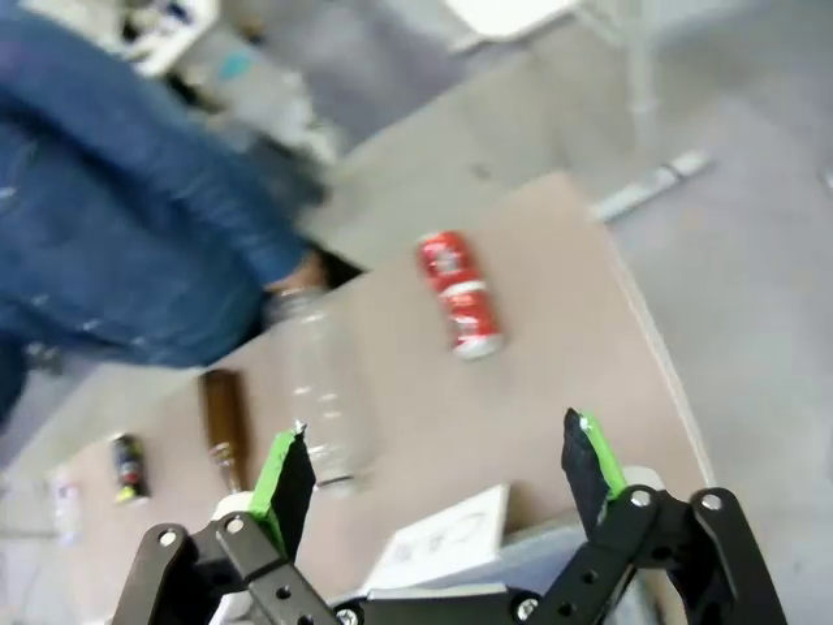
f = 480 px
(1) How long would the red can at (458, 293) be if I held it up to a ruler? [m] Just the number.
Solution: 0.073
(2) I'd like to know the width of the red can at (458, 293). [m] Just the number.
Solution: 0.041
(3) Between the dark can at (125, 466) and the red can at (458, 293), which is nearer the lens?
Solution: red can
